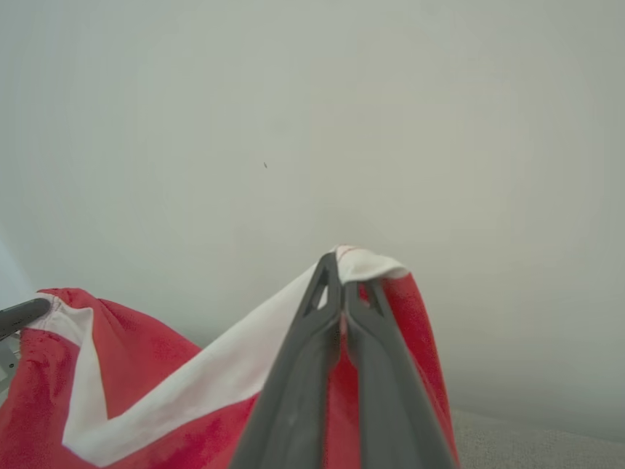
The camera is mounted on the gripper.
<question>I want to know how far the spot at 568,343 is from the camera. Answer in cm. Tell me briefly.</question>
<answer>37.5 centimeters or so.</answer>
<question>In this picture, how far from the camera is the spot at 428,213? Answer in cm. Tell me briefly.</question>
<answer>41.0 centimeters or so.</answer>
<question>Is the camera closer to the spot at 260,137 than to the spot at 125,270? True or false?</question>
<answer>true</answer>
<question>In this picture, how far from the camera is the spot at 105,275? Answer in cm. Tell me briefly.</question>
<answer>It's about 82.8 centimeters away.</answer>
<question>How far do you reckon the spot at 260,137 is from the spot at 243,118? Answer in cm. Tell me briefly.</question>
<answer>My estimate is 3.2 centimeters.</answer>
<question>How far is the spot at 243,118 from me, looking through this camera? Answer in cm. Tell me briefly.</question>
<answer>Depth: 49.2 centimeters.</answer>
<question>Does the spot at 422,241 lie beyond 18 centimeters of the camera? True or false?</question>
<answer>true</answer>
